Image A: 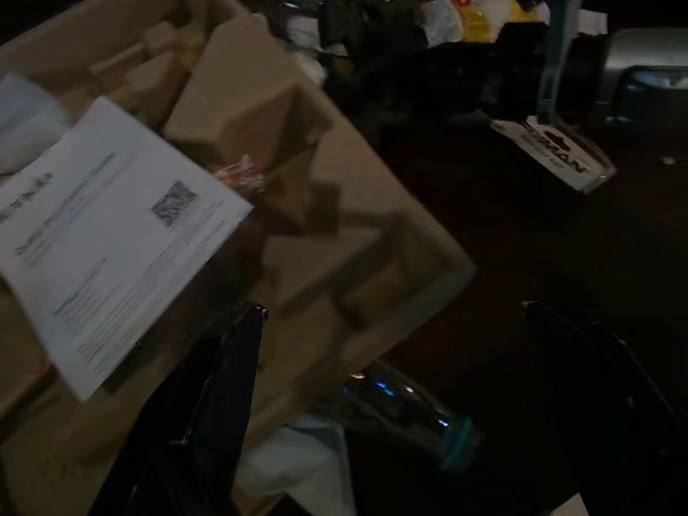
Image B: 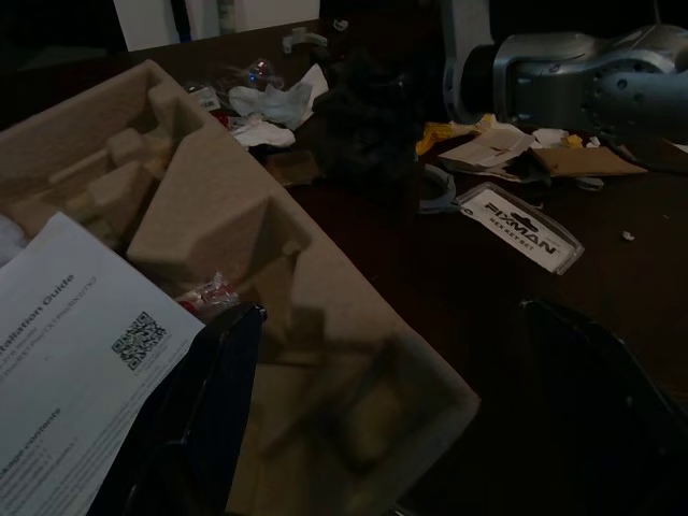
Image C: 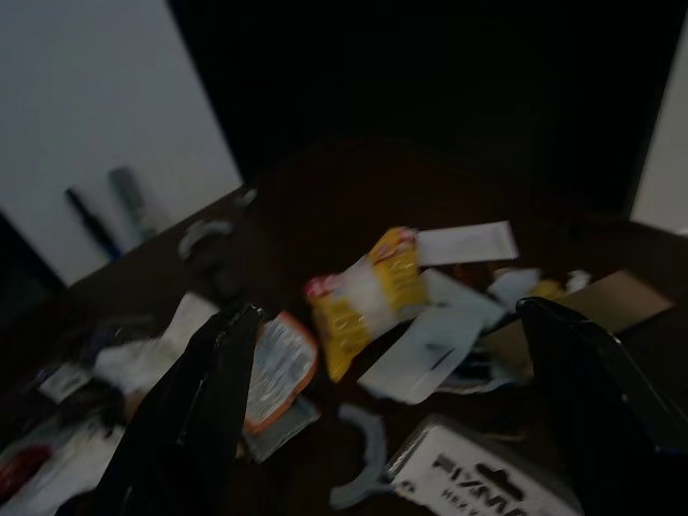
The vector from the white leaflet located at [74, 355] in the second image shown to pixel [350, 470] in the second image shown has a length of 12 centimetres.
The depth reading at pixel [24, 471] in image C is 30 centimetres.
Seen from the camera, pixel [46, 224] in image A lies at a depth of 20 centimetres.
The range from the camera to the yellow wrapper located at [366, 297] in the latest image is 34 centimetres.
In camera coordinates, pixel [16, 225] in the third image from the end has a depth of 20 centimetres.
